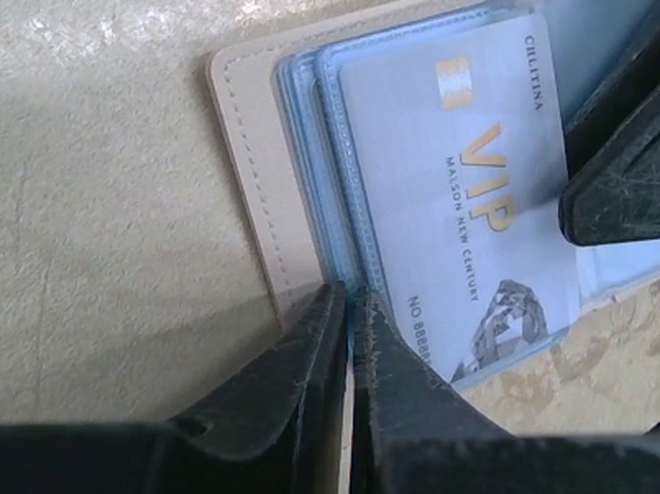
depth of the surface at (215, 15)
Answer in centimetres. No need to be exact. About 13 cm.
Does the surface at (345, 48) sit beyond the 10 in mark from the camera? No.
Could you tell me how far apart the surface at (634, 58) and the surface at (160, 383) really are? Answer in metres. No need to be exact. About 0.14 m.
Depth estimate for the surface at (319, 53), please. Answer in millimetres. About 134 mm.
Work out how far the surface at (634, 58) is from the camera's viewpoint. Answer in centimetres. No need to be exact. About 15 cm.
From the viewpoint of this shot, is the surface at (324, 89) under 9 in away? Yes.
